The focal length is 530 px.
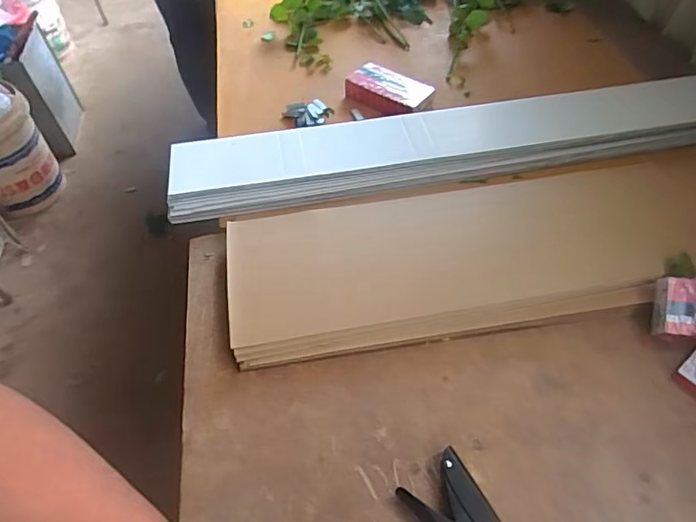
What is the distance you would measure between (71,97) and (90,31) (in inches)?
31.27

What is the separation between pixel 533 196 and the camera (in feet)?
2.487

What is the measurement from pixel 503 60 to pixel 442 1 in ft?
0.894

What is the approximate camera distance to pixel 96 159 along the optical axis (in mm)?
1930

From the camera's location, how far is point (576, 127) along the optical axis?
887 mm

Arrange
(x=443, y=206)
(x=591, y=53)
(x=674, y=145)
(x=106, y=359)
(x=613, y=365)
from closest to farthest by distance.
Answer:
(x=613, y=365) < (x=443, y=206) < (x=674, y=145) < (x=591, y=53) < (x=106, y=359)

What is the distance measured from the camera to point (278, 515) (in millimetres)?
535

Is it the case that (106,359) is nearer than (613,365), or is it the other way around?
(613,365)

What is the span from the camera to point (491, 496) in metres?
0.539

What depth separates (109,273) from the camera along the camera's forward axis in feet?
5.376

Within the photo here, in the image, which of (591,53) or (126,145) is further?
(126,145)

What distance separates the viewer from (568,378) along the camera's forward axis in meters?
0.614

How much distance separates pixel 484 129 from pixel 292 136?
319 millimetres

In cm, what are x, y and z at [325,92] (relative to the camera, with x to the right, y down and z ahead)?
(-4.1, -32.2, 101.7)

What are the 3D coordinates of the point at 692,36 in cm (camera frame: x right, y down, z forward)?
(68.5, -44.6, 103.0)

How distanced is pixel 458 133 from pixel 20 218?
4.952 feet

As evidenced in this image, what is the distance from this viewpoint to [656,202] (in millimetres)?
755

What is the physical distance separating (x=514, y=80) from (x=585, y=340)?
575mm

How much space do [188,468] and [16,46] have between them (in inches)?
68.27

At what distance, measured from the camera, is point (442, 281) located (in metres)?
0.677

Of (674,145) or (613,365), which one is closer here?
(613,365)

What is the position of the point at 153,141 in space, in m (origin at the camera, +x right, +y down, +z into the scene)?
(-0.709, -0.439, 1.975)

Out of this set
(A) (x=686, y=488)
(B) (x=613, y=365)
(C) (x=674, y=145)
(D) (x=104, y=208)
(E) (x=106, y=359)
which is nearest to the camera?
(A) (x=686, y=488)
